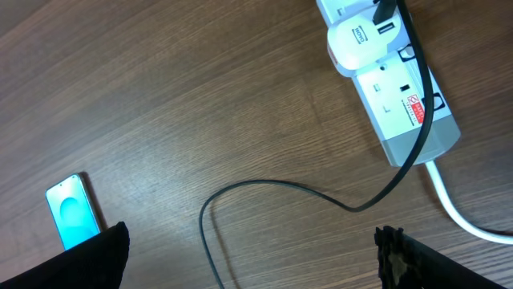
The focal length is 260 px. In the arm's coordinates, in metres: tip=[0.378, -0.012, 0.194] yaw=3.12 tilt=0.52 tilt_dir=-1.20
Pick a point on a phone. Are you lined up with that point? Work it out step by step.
Phone: pixel (75, 217)
Spot straight below the gripper: (293, 183)
Error right in the image ~ -0.297 m
Error up in the image ~ -0.057 m
Image right, in the arm's axes = (cos(yaw), sin(yaw)) = (cos(3.12), sin(3.12)) = (-1.000, 0.022)
Image up, in the arm's axes = (-sin(yaw), cos(yaw)) = (-0.022, -1.000)
Move = error right * image right + error up * image up = -0.297 * (-1.000, 0.022) + (-0.057) * (-0.022, -1.000) = (0.298, 0.050) m
Goal = tip + move = (0.378, -0.012) + (0.298, 0.050) = (0.676, 0.038) m
Length of the move = sqrt(0.298**2 + 0.050**2) = 0.302 m
Lined up (within 0.02 m)? 0.302 >= 0.02, so no
